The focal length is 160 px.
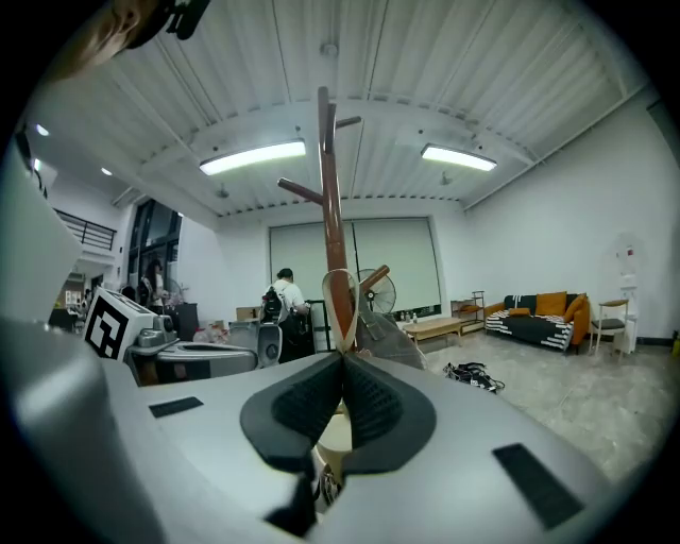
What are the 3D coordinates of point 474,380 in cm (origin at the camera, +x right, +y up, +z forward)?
(148.8, -120.5, 130.5)

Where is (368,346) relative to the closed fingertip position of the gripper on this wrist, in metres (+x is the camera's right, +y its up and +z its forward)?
(0.051, -0.071, 0.153)

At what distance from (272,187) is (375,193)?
2.32 meters

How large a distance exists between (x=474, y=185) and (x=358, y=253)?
354.2 cm

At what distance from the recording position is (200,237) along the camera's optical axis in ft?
11.62

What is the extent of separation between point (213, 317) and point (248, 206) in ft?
9.67

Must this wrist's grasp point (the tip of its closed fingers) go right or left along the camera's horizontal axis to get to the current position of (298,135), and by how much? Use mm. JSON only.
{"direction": "left", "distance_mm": 613}

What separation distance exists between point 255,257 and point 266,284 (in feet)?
2.35

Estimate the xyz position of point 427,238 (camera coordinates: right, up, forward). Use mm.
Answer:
(2336, 984, 4060)

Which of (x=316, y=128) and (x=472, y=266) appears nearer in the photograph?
(x=316, y=128)

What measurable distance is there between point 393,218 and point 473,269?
266.2 centimetres

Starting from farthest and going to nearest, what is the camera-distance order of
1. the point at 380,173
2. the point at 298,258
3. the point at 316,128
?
the point at 298,258
the point at 380,173
the point at 316,128

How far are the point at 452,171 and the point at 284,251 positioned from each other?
4.26 meters

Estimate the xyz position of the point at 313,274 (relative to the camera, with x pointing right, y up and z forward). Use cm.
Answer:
(-69.3, -0.9, 385.4)

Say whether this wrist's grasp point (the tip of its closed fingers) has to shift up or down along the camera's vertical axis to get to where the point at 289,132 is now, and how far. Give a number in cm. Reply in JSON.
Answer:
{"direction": "up", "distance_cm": 198.2}

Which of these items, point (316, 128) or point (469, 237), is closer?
point (316, 128)

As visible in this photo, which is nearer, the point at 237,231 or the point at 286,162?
the point at 286,162

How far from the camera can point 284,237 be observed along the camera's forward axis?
388.8cm

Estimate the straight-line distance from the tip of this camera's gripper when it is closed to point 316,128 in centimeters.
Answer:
259.6

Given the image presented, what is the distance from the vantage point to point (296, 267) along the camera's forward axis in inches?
151.56

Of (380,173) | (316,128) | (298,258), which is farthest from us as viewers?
(298,258)

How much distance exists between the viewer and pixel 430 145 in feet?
5.22

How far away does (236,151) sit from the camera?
1.47m

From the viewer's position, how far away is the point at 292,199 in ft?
11.31

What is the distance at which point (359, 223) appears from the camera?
397.6cm

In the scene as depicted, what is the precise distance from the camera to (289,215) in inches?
146.03

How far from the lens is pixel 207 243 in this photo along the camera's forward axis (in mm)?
3558
